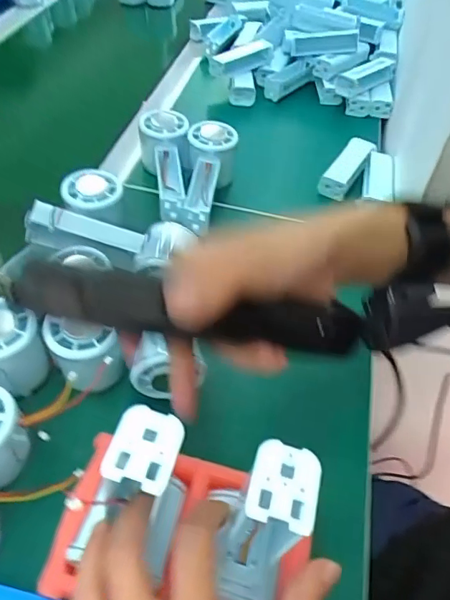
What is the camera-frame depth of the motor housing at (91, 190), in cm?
46.4
